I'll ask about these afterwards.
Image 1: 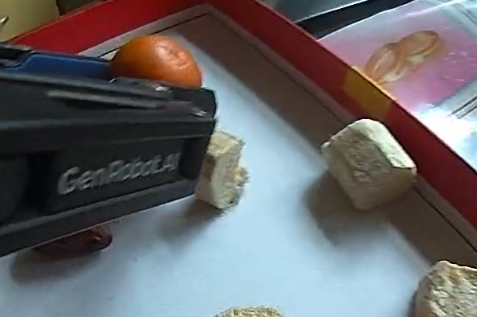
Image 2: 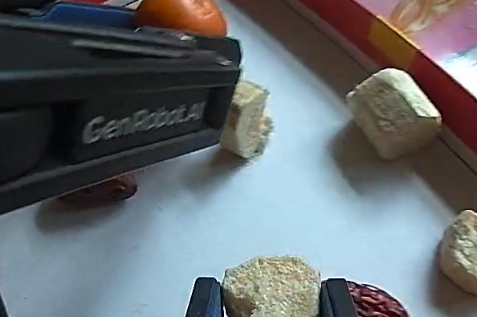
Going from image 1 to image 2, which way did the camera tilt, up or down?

down

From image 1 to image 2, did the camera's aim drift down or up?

down

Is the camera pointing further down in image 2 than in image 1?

yes

